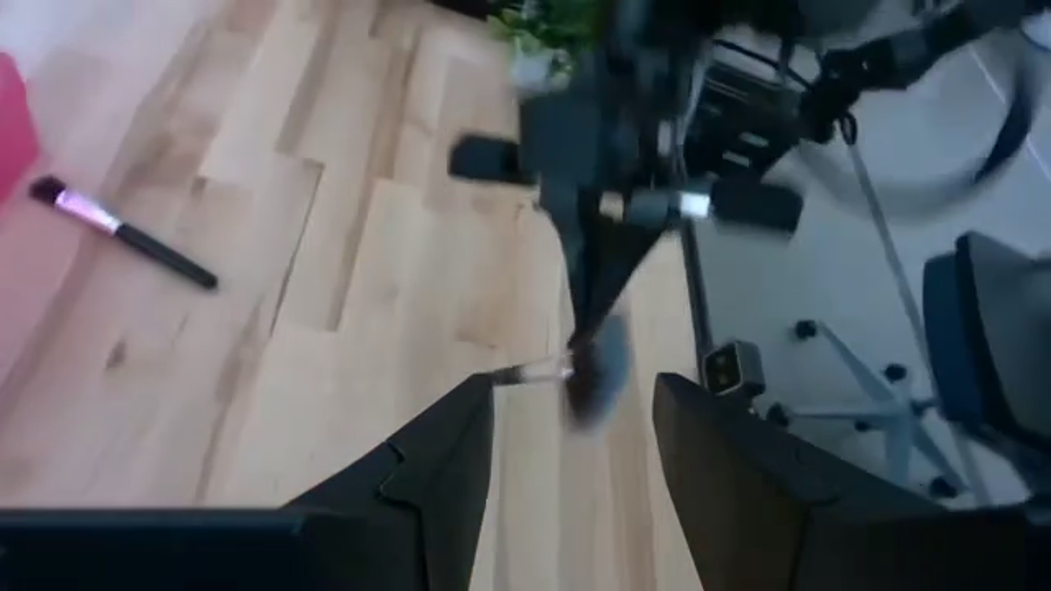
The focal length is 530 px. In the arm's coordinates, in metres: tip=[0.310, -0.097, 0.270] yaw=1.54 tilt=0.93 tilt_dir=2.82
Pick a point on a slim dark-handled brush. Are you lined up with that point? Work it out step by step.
Slim dark-handled brush: pixel (50, 189)
Going straight down, the gripper lands at: (389, 537)
Gap right in the picture ≈ -0.260 m
Gap up in the picture ≈ 0.208 m
Picture right, in the arm's axes = (cos(yaw), sin(yaw)) = (cos(1.54), sin(1.54)) = (0.031, 1.000)
Picture up, in the arm's axes = (-sin(yaw), cos(yaw)) = (-1.000, 0.031)
Move = gap right × picture right + gap up × picture up = -0.260 × (0.031, 1.000) + 0.208 × (-1.000, 0.031) = (-0.216, -0.254) m
Goal = tip + move = (0.310, -0.097) + (-0.216, -0.254) = (0.094, -0.351) m
Length of the move = √((-0.216)² + (-0.254)²) = 0.333 m
Lined up (within 0.02 m)? 0.333 ≥ 0.02, so no
